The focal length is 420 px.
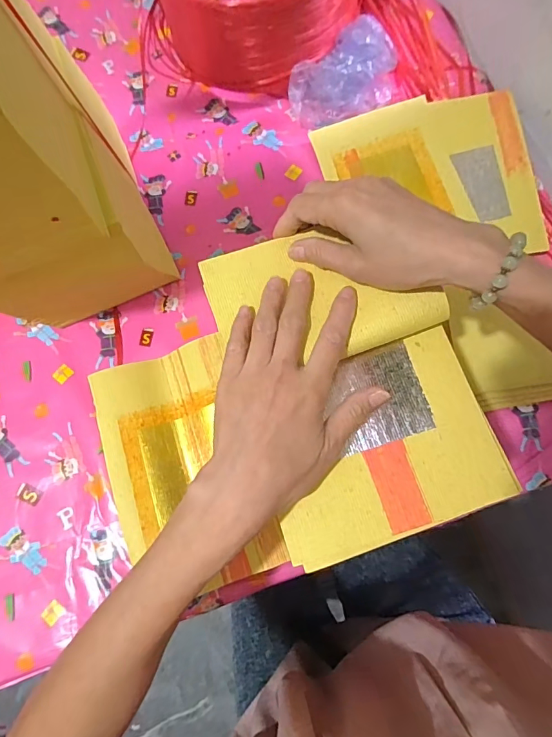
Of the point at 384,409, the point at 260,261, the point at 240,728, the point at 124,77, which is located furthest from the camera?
the point at 124,77

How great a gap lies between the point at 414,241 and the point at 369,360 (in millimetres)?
93

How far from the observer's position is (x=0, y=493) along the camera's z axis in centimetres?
47.1

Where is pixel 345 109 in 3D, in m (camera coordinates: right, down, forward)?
(0.093, -0.344, 0.556)

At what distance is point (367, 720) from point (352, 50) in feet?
2.285

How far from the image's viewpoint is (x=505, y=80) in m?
0.583

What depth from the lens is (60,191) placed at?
0.294 m

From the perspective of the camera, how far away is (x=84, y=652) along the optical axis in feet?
0.830

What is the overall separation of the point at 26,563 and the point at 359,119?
66.7cm

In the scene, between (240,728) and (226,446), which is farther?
(240,728)

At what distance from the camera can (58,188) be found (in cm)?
29.0

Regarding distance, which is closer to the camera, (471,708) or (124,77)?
(471,708)

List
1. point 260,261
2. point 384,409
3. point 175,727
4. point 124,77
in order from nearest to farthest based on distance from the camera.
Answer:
1. point 384,409
2. point 260,261
3. point 124,77
4. point 175,727

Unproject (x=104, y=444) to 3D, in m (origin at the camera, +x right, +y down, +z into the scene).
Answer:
(-0.165, 0.074, 0.405)

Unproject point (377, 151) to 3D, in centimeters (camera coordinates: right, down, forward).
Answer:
(13.4, -28.7, 55.5)

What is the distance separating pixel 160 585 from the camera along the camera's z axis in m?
0.248

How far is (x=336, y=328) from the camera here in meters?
0.284

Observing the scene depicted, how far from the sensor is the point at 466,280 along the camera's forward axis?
0.257 m

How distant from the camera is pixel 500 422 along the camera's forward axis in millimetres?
471

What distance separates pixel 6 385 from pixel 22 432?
63 millimetres

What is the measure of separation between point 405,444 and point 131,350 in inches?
13.75

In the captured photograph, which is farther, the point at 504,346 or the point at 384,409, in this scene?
the point at 504,346

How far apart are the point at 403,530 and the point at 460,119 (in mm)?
538
